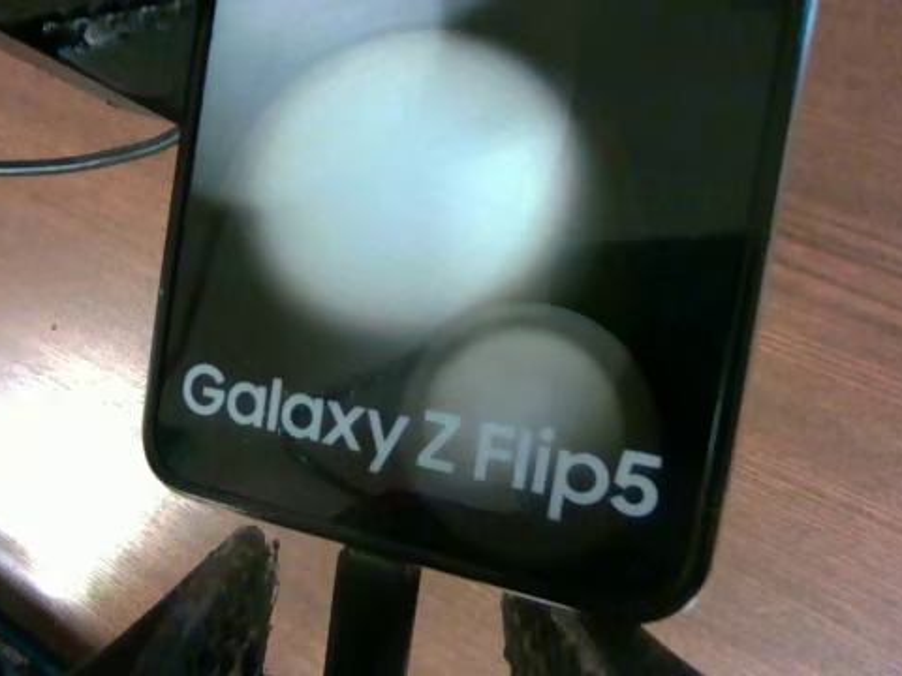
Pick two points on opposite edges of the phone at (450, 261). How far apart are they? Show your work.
Physical size ≈ 6.8 cm
Edges: (174, 210), (752, 317)
Size in pixels = √((752 − 174)² + (317 − 210)²) = 588 px
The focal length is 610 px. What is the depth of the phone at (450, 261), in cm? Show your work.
Depth = focal length × physical size ÷ size in pixels = 610 × 6.8 ÷ 588 = 7.1 cm
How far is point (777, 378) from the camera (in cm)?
24.4
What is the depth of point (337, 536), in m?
0.07
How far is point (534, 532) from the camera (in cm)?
6.5
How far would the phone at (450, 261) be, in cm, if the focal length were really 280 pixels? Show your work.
Depth = focal length × physical size ÷ size in pixels = 280 × 6.8 ÷ 588 = 3.2 cm
